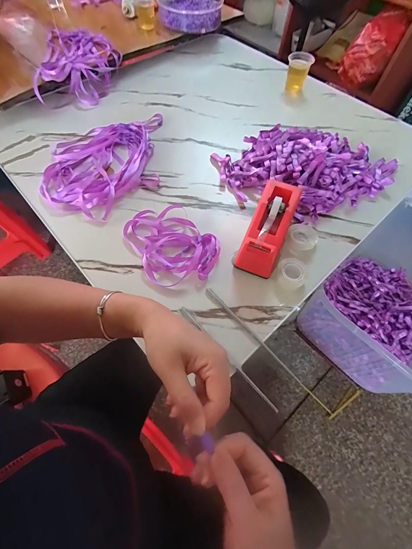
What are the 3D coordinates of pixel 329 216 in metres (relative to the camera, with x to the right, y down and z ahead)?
(0.235, -0.110, 0.471)

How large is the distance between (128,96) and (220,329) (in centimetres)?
66.8

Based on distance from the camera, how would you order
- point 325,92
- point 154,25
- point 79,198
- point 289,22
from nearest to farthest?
1. point 79,198
2. point 325,92
3. point 154,25
4. point 289,22

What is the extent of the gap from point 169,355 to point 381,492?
114.1 cm

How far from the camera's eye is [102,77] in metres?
0.665

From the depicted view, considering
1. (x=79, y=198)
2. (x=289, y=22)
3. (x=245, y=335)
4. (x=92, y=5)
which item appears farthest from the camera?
(x=289, y=22)

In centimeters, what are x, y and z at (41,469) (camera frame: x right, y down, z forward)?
(-26.7, 31.7, 40.1)

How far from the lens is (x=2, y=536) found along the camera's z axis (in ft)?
1.145

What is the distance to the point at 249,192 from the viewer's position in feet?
1.635

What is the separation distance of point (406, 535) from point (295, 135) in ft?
4.199

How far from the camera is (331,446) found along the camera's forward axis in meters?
0.910

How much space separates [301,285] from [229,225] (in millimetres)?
162

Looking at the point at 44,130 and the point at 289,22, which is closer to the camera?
the point at 44,130

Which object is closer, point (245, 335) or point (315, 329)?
point (245, 335)

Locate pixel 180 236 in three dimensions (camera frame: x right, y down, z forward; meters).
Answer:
(-0.044, -0.066, 0.423)

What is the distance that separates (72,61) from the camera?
2.047 ft

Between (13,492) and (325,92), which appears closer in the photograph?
(13,492)

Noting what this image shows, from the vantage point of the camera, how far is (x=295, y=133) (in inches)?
21.85

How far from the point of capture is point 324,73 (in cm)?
146.9

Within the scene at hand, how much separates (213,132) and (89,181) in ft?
1.065

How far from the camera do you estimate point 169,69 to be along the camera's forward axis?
0.743 metres

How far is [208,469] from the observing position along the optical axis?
191 millimetres

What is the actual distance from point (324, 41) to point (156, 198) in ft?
5.757
